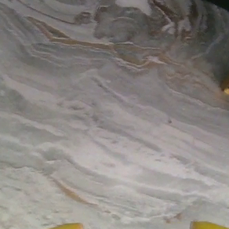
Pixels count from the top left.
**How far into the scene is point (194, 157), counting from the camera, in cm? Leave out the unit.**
18.1

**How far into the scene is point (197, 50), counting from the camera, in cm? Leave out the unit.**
18.9

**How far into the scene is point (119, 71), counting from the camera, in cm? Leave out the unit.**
16.9

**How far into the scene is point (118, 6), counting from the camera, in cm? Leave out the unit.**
17.2

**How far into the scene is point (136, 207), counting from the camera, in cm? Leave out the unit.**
16.5

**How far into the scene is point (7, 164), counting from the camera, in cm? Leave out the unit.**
14.4

